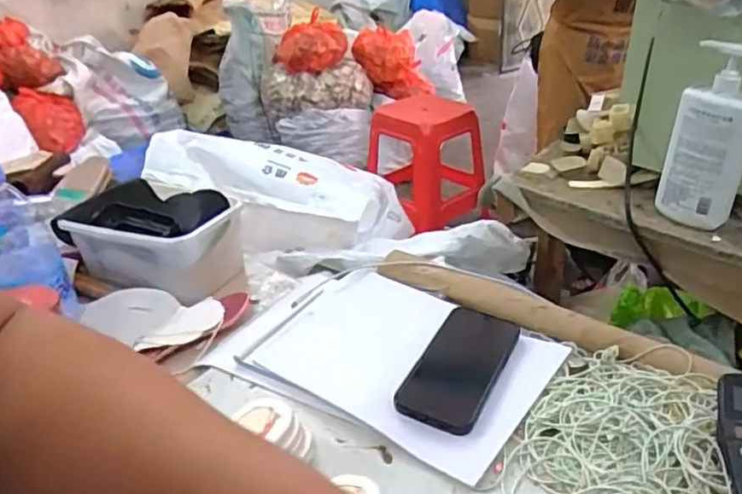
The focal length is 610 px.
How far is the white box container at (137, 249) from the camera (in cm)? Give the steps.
Edges: (50, 224), (244, 254)
True span ≈ 24.4 cm
Span in the image = √((244 − 50)² + (254 − 224)²) = 196 px
Distance from the camera = focal length × true span / span in the image = 610 × 24.4 / 196 = 75.9 cm
